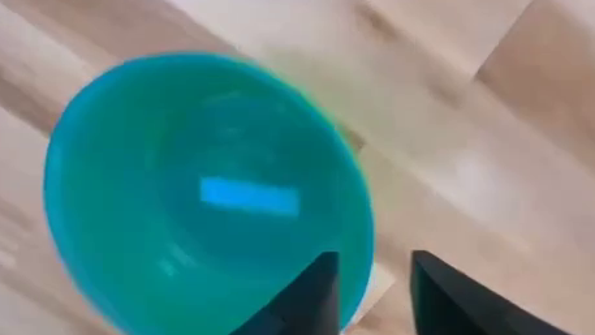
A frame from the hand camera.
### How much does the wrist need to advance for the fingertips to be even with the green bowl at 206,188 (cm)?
About 6.8 cm along the axis.

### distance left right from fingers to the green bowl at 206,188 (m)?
0.066 m left, roughly.

